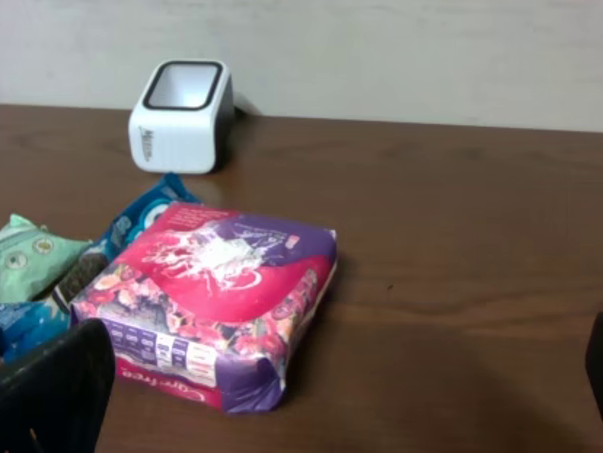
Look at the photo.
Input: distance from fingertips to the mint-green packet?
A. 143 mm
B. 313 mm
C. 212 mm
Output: B.
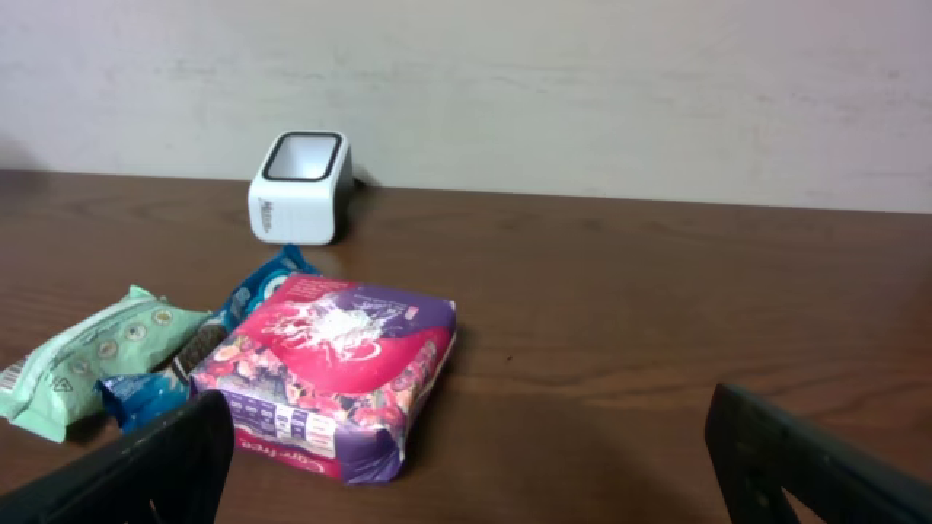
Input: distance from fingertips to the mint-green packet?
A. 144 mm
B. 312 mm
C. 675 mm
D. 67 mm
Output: B.
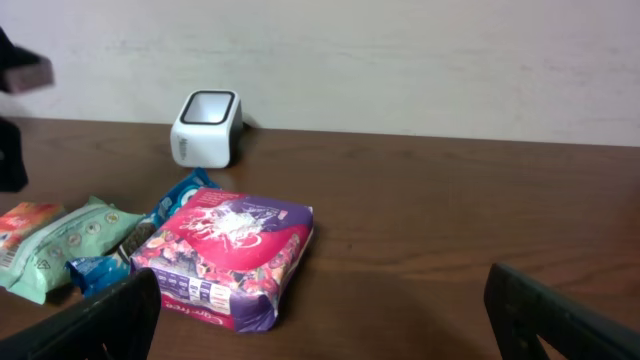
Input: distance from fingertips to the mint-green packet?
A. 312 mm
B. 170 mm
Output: A.
